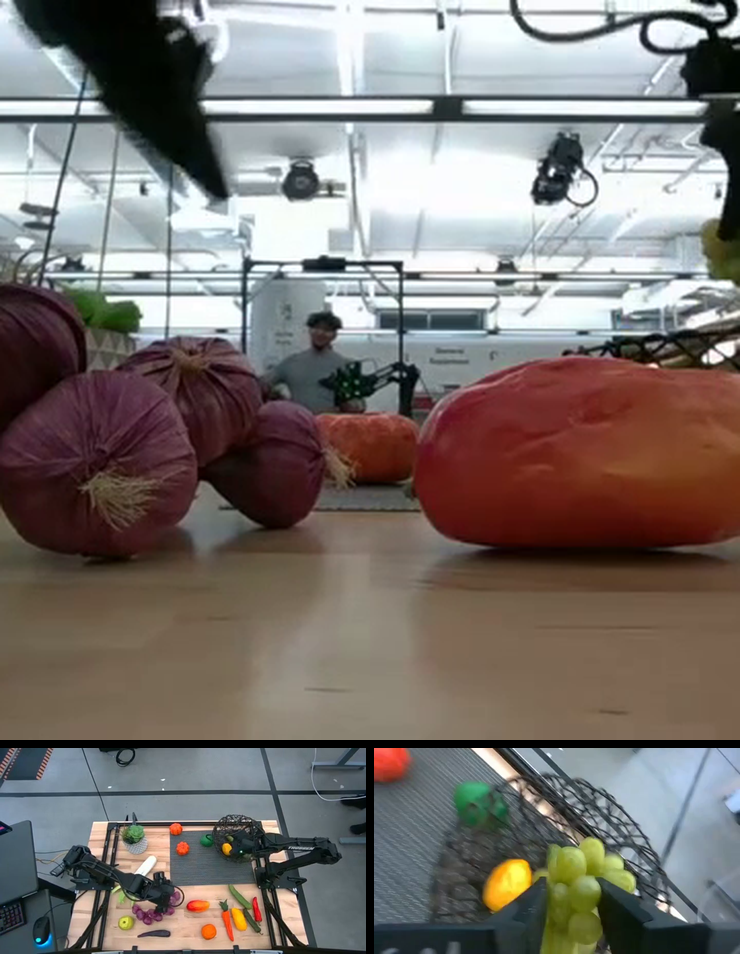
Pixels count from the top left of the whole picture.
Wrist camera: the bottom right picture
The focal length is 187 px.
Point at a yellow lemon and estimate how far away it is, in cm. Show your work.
Pixel: (506, 884)
Endpoints: (483, 900), (529, 863)
Size in the image = √((529 − 483)² + (900 − 863)²) = 59 px
Physical size ≈ 7.8 cm
Depth = focal length × physical size / size in the image = 187 × 7.8 / 59 = 24.7 cm
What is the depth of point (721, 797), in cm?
267.6
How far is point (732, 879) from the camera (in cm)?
210.1
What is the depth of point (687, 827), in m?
2.08
